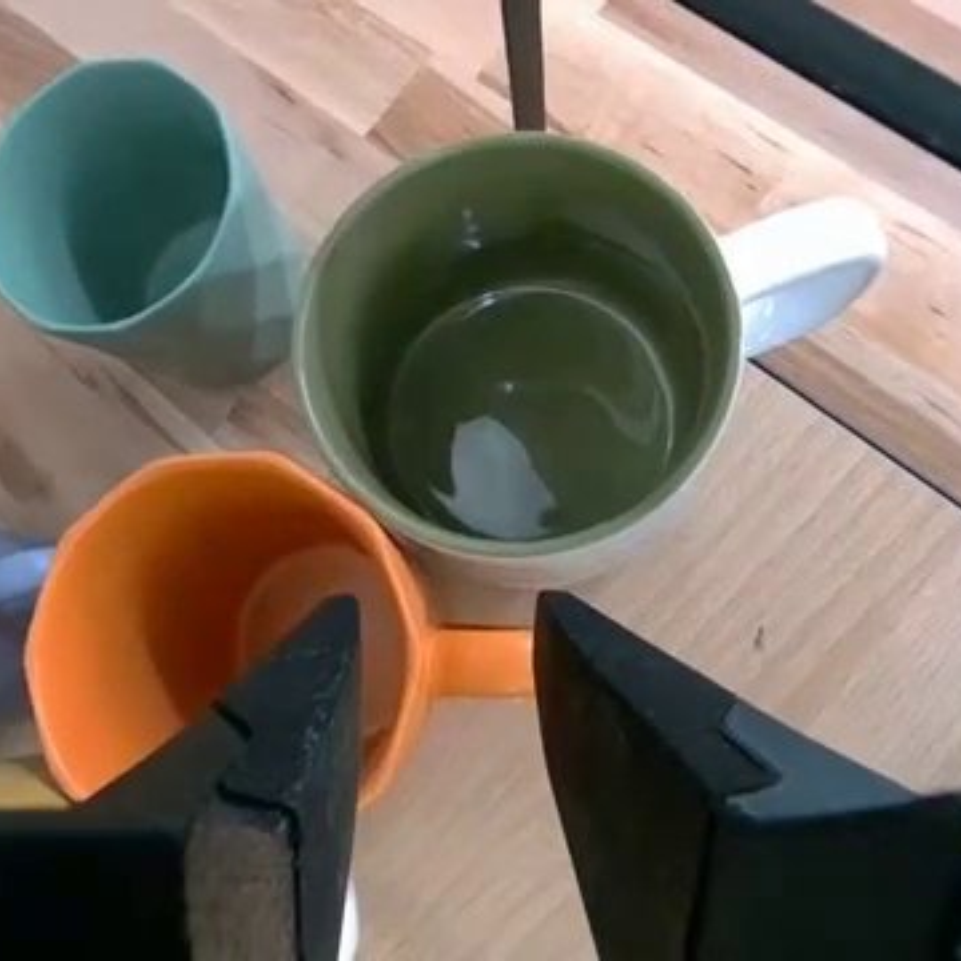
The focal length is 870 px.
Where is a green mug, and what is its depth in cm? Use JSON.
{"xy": [121, 228], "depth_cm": 32.5}
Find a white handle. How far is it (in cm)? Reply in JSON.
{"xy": [802, 257], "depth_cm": 18.2}
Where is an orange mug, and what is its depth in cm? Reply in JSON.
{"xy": [222, 543], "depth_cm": 23.4}
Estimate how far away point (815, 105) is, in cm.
30.9
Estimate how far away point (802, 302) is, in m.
0.220
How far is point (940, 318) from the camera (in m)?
0.289
